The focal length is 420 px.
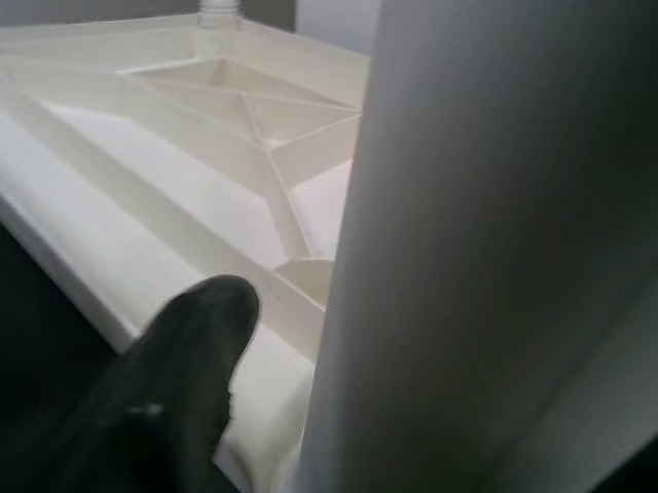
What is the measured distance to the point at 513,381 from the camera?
73mm

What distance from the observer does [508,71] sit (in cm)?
4.9

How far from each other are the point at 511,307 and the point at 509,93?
0.031 metres

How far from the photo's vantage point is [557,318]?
61mm

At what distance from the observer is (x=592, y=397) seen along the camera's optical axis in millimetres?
70

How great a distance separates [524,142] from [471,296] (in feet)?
0.081

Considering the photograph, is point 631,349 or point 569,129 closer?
point 569,129

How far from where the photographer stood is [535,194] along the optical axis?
0.050 metres

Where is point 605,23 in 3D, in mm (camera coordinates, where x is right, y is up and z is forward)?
(30, 24, 45)

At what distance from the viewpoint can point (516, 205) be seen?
0.166 ft

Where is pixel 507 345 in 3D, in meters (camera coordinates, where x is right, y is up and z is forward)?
(0.029, -0.017, 0.067)

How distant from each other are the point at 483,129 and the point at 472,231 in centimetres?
1.3

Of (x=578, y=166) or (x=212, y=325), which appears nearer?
(x=578, y=166)

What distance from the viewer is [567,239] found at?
5.0 cm

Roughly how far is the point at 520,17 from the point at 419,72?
0.015 m

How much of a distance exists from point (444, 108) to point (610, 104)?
0.019 meters

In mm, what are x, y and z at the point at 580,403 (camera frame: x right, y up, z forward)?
(43, -28, 71)

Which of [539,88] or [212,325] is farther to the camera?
[212,325]

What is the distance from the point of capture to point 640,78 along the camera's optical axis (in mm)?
43

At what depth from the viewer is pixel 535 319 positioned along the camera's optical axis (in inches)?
2.47
